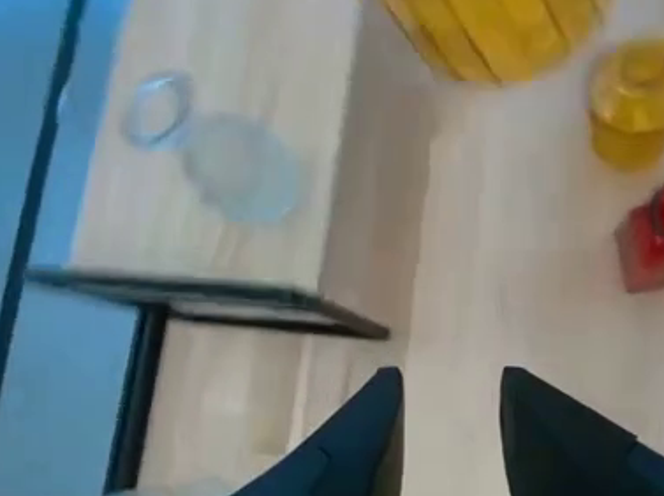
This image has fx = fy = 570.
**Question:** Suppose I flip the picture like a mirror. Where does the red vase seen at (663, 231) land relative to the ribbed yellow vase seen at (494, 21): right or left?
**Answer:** left

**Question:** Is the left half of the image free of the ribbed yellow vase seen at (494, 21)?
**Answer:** yes

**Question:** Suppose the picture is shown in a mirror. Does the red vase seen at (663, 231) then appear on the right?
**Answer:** no

